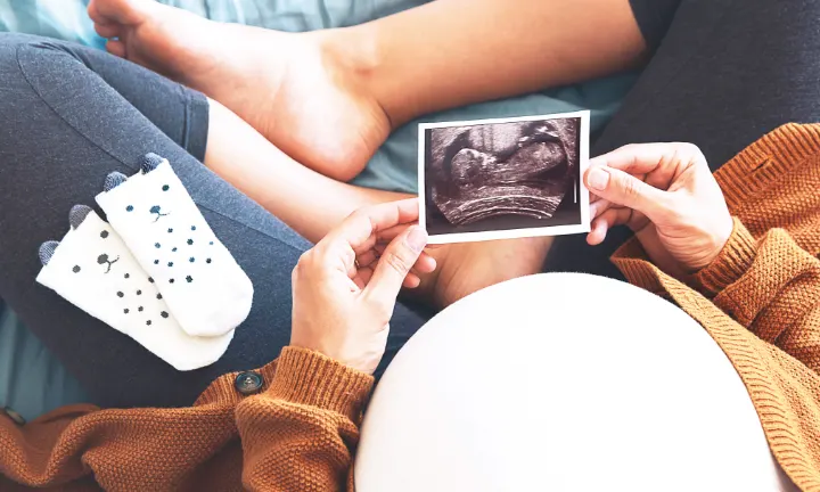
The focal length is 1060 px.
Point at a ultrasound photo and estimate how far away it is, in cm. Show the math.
Location: (503, 178)
Edge pixels: (419, 188), (584, 167)
Apparent size = sqrt((584 - 419)^2 + (188 - 167)^2) = 166 px
Actual size ≈ 9.5 cm
Depth = focal length * actual size / apparent size = 1060 * 9.5 / 166 = 60.7 cm
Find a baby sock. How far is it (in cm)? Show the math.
Location: (121, 292)
Edge pixels: (48, 242), (207, 365)
Apparent size = sqrt((207 - 48)^2 + (365 - 242)^2) = 201 px
Actual size ≈ 11.4 cm
Depth = focal length * actual size / apparent size = 1060 * 11.4 / 201 = 60.1 cm
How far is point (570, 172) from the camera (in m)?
0.606
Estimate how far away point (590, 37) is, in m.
0.721
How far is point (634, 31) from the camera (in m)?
0.719
